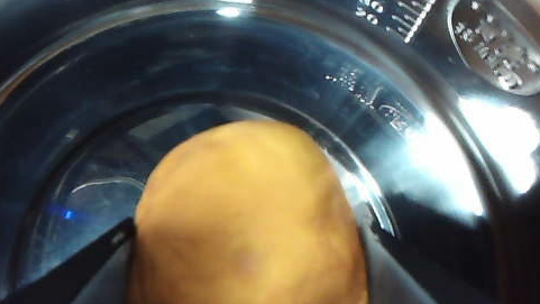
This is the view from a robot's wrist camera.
Prompt: How long is the adjacent oval stamp at pixel 500,42 please?
Response: 0.027 m

Prompt: Camera distance of the potato at pixel 249,259?
Response: 0.101 m

